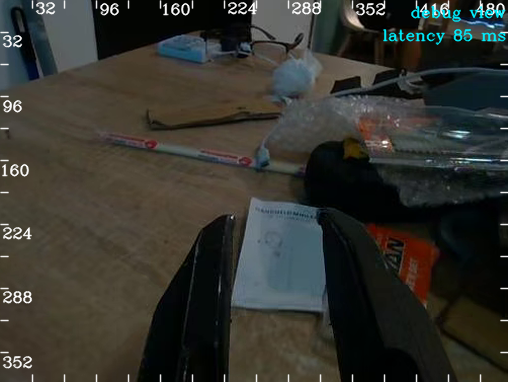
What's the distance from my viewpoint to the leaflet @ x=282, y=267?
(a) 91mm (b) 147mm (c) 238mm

c

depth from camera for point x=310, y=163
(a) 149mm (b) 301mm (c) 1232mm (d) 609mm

b

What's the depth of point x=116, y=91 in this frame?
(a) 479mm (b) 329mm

a

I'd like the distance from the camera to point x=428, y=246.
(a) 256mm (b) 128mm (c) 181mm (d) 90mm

a

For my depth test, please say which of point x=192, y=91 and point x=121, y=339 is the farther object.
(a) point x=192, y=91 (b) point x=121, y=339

a

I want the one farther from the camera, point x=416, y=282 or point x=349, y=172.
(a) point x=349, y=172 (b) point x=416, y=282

a

